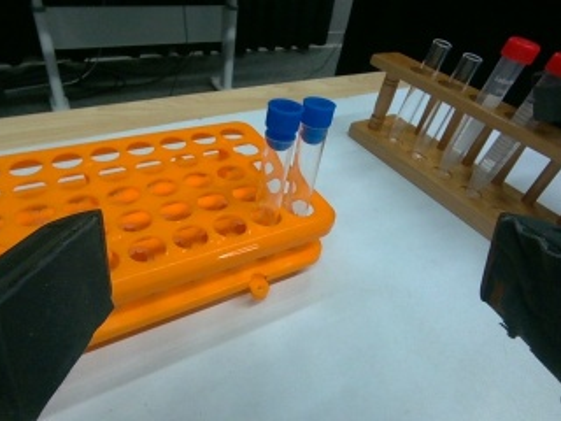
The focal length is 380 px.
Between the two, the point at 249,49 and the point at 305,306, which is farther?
the point at 249,49

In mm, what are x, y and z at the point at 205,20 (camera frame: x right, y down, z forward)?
(-325, -827, 1635)

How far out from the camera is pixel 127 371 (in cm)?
18.4

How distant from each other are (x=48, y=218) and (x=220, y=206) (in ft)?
0.298

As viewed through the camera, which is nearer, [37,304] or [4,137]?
[37,304]

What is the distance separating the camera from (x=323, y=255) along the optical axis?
0.879ft

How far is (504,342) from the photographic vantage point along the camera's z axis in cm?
23.6

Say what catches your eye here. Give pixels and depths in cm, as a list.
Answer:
- wooden rack (491, 167): 31.0 cm

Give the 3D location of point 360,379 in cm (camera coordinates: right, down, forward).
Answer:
(4.2, 8.9, 20.2)

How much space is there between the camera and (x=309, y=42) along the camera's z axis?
253.0cm

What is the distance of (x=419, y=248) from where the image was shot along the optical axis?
0.951ft

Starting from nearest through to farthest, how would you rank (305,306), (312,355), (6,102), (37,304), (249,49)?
(37,304)
(312,355)
(305,306)
(6,102)
(249,49)

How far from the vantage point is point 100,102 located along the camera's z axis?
1.622m

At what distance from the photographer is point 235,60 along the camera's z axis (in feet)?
7.321

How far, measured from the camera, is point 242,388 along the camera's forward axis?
18.7 cm

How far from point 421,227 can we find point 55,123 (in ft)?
1.193

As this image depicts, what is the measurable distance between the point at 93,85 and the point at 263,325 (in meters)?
1.869

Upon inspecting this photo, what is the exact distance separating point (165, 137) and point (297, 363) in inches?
6.67
